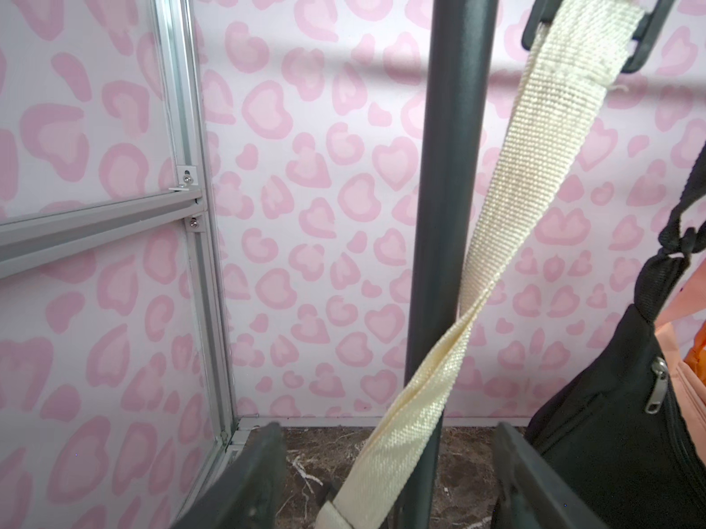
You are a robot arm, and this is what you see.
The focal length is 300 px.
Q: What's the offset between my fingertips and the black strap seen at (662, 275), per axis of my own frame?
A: Right 16.2 cm, up 0.4 cm, forward 9.2 cm.
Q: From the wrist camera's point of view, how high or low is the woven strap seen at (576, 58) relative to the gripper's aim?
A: Up 10.0 cm.
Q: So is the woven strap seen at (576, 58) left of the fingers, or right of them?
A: Right.
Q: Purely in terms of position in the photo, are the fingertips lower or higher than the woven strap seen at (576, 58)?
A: Lower.
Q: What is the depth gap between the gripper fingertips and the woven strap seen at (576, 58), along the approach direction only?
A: 4.3 cm.
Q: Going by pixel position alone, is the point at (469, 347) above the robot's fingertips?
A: Yes.
